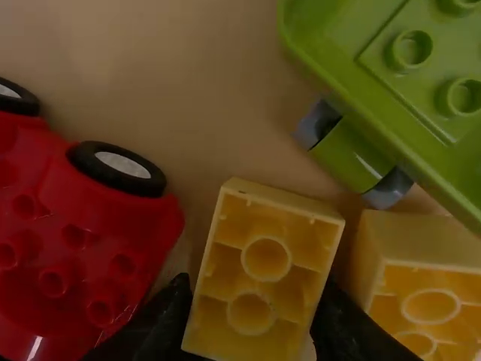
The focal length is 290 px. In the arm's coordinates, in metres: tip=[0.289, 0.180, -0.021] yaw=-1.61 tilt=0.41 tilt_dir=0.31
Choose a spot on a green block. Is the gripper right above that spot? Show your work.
Green block: at (391, 83)
Spot straight below the gripper: (248, 289)
Offset right in the picture: about 0.037 m
Offset up in the picture: about 0.059 m
Picture right, in the arm's axes = (cos(yaw), sin(yaw)) = (cos(-1.61), sin(-1.61)) = (-0.039, -0.999)
Picture up, in the arm's axes = (-sin(yaw), cos(yaw)) = (0.999, -0.039)
Move = offset right * picture right + offset up * picture up = 0.037 * (-0.039, -0.999) + 0.059 * (0.999, -0.039) = (0.057, -0.039) m
New position = tip + move = (0.289, 0.180) + (0.057, -0.039) = (0.346, 0.141) m
Distance to move = sqrt(0.057^2 + (-0.039)^2) = 0.069 m
Lined up (within 0.02 m)? 0.069 >= 0.02, so no
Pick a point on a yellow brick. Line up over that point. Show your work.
Yellow brick: at (267, 257)
Spot straight below the gripper: (248, 289)
Offset right in the picture: about 0.007 m
Offset up in the picture: about 0.016 m
Picture right, in the arm's axes = (cos(yaw), sin(yaw)) = (cos(-1.61), sin(-1.61)) = (-0.039, -0.999)
Picture up, in the arm's axes = (-sin(yaw), cos(yaw)) = (0.999, -0.039)
Move = offset right * picture right + offset up * picture up = 0.007 * (-0.039, -0.999) + 0.016 * (0.999, -0.039) = (0.016, -0.008) m
New position = tip + move = (0.289, 0.180) + (0.016, -0.008) = (0.305, 0.172) m
Distance to move = sqrt(0.016^2 + (-0.008)^2) = 0.018 m
Already lined up (within 0.02 m)? 0.018 < 0.02, so yes
